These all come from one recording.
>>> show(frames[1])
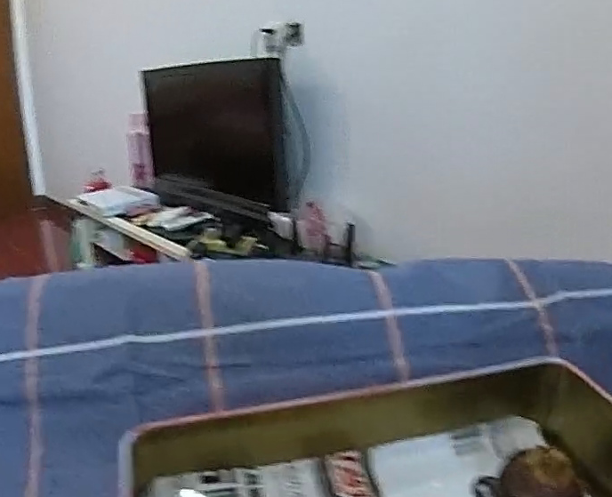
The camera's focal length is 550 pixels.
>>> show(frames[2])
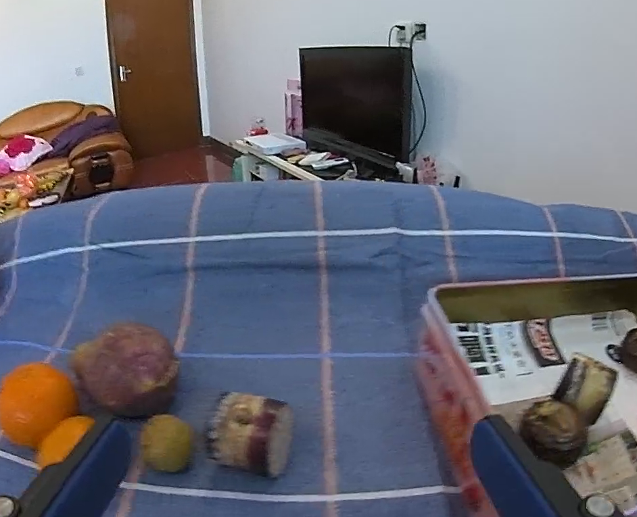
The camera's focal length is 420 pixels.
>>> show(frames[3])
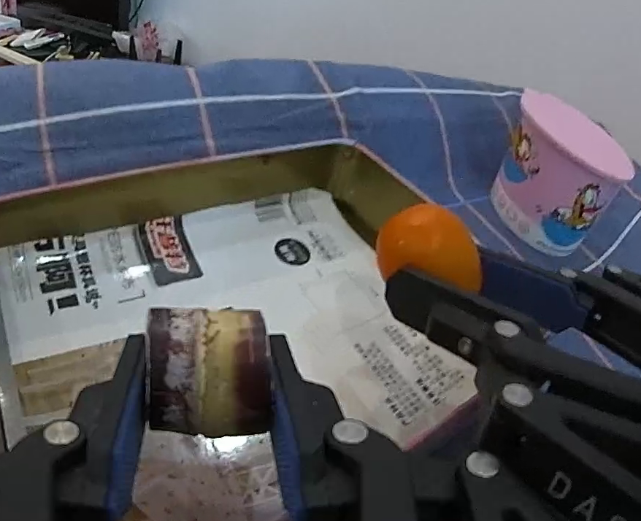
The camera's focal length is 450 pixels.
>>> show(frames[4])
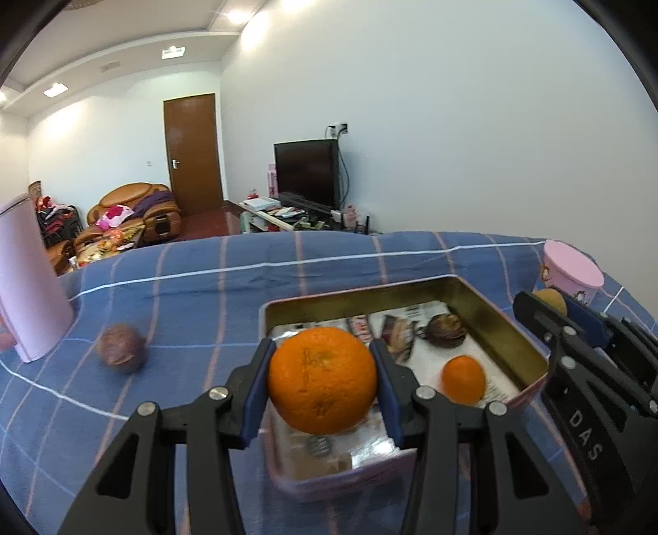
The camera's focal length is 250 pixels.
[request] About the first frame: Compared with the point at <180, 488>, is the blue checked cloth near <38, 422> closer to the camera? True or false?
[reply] False.
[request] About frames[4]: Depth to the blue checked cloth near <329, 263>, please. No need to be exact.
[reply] Maybe 28 cm.
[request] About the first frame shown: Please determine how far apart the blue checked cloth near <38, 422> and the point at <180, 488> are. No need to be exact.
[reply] Close to 8 cm.
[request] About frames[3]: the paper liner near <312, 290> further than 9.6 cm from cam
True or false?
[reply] True.
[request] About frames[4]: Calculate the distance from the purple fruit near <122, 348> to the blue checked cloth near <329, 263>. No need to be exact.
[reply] About 23 cm.
